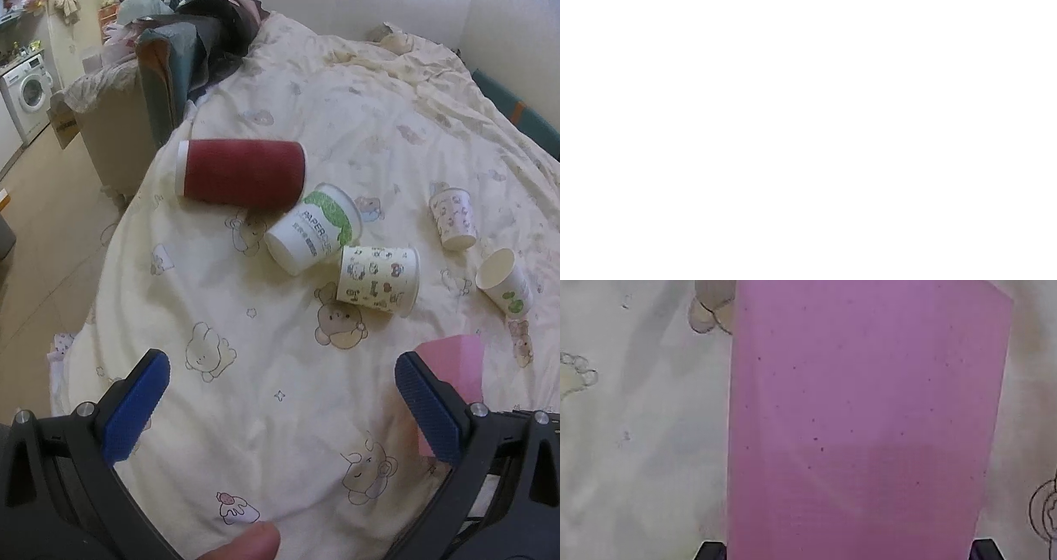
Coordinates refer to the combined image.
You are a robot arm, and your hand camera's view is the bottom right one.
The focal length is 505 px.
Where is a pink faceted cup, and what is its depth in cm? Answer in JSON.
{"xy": [861, 470], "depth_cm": 9.0}
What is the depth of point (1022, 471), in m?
0.136
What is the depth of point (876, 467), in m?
0.090
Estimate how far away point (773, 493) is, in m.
0.093
